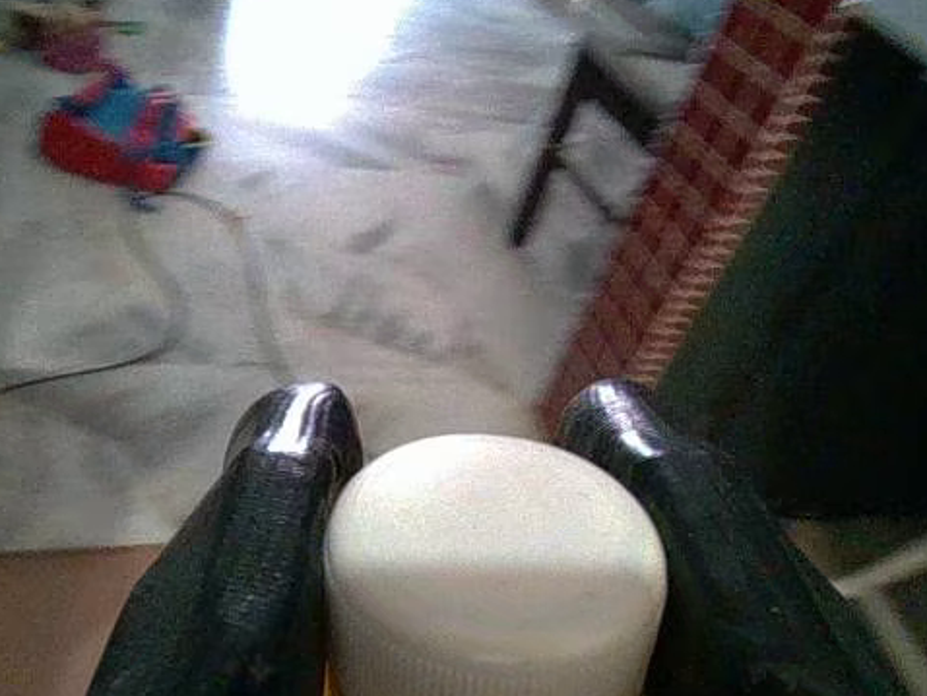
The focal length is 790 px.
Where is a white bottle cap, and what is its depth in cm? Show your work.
Position in the image: (495, 576)
Opposite edges: (328, 600), (648, 661)
Size in the image = √((648 − 328)² + (661 − 600)²) = 326 px
Actual size ≈ 2.6 cm
Depth = focal length × actual size ÷ size in the image = 790 × 2.6 ÷ 326 = 6.3 cm
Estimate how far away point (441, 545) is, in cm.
6.6
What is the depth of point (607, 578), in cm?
6.3
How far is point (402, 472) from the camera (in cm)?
7.4
